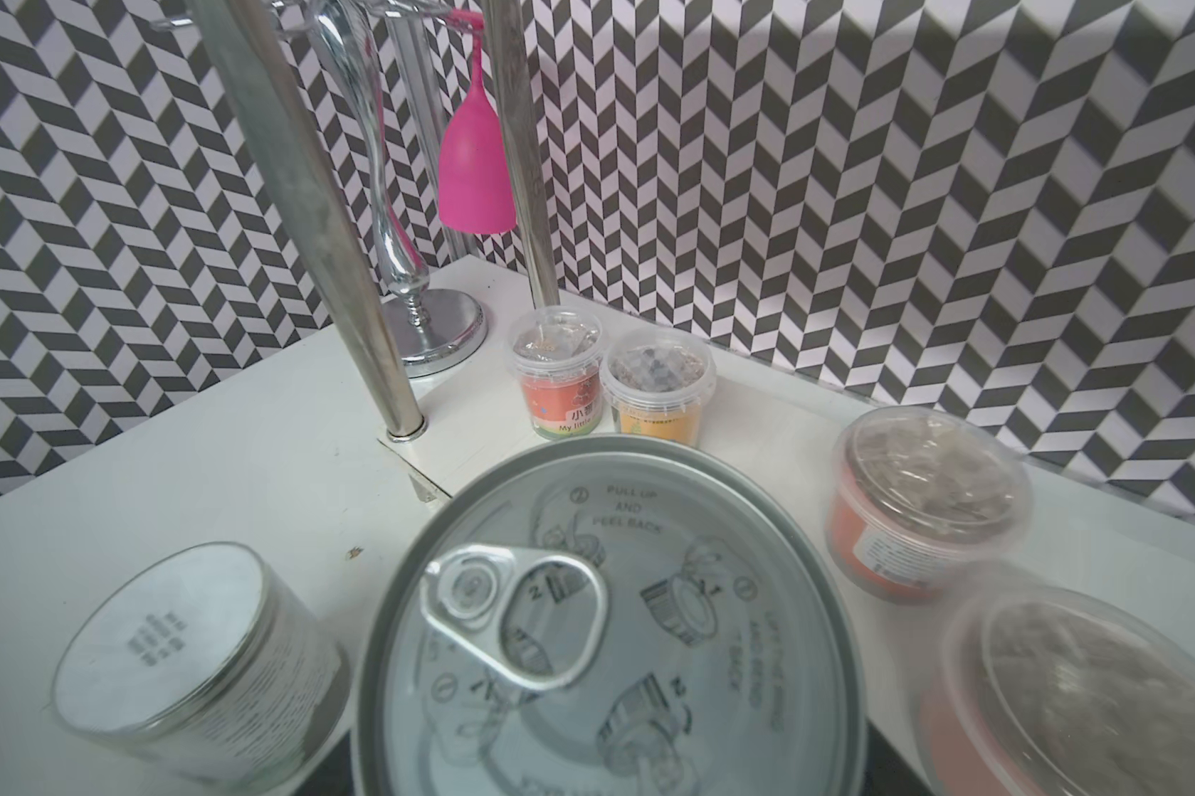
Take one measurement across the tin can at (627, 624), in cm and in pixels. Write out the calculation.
Actual size: about 7.5 cm
Opposite edges: (374, 624), (848, 624)
Size in pixels = 848 - 374 = 474 px
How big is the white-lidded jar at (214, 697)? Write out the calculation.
Actual size: about 12.2 cm
Opposite edges: (116, 591), (287, 776)
Size in pixels = sqrt((287 - 116)^2 + (776 - 591)^2) = 252 px
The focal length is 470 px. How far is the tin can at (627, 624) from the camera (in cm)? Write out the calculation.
Depth = focal length * actual size / size in pixels = 470 * 7.5 / 474 = 7.4 cm
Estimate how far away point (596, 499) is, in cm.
8.9
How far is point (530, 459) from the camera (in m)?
0.10
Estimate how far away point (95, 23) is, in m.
0.40
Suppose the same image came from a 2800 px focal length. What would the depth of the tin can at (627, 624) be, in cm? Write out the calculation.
Depth = focal length * actual size / size in pixels = 2800 * 7.5 / 474 = 44.3 cm
